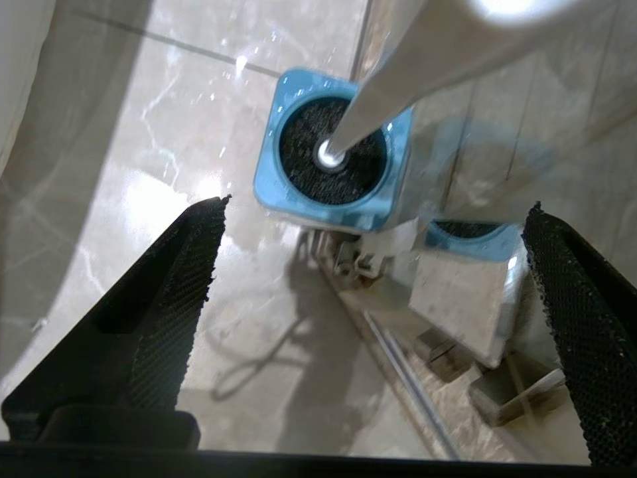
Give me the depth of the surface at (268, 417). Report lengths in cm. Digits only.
50.1
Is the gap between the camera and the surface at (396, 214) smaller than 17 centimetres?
no
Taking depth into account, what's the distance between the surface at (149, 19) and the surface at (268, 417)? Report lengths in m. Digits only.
0.454
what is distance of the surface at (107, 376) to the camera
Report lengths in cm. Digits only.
7.1
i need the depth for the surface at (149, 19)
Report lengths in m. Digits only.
0.453
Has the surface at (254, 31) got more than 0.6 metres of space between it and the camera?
no
